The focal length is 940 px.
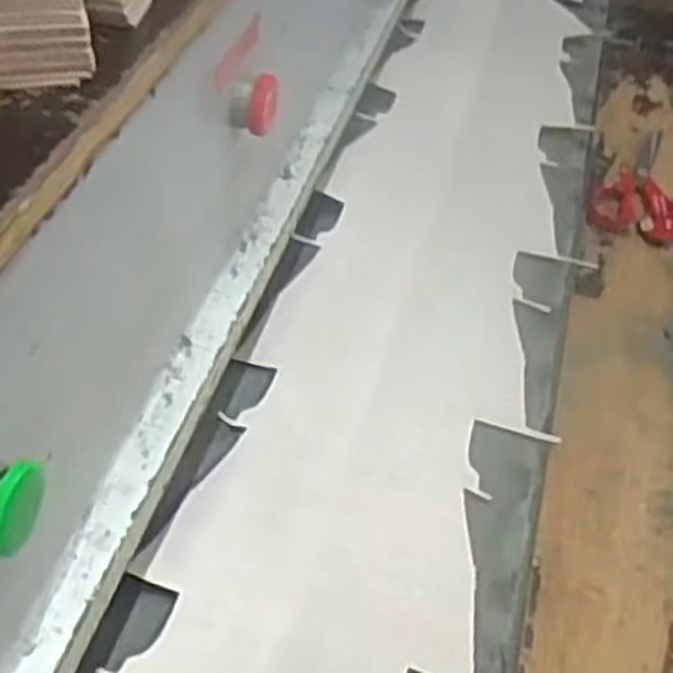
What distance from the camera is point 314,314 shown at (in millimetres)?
779

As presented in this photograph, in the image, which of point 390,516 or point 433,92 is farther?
point 433,92

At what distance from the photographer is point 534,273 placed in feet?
2.72

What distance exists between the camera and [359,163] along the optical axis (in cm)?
91.4

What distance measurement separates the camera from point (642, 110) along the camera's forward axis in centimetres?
106.4

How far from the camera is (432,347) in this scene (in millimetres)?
820

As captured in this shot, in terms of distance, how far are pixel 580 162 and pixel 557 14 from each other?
1.019ft

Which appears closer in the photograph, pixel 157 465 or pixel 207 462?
pixel 157 465

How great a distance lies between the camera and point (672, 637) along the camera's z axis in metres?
0.60

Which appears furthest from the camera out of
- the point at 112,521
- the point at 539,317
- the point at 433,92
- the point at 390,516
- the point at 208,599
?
the point at 433,92

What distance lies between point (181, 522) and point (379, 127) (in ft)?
1.65

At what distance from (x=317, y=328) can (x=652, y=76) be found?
1.949 feet

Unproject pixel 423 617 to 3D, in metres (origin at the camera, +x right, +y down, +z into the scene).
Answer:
(0.054, 0.176, 0.595)

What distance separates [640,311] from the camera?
0.82m

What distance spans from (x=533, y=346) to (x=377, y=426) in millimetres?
157

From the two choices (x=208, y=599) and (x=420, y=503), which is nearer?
(x=208, y=599)

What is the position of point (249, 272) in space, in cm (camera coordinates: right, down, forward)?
(-6.2, -4.6, 67.2)

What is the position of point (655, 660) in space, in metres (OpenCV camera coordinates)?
(0.197, 0.200, 0.594)

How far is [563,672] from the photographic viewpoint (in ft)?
1.92

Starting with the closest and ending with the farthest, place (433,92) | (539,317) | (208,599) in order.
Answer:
(208,599) < (539,317) < (433,92)

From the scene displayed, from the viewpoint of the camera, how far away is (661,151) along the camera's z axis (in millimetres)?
1004

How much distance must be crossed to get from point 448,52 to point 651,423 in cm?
57.8

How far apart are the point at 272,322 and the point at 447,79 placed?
49.5cm
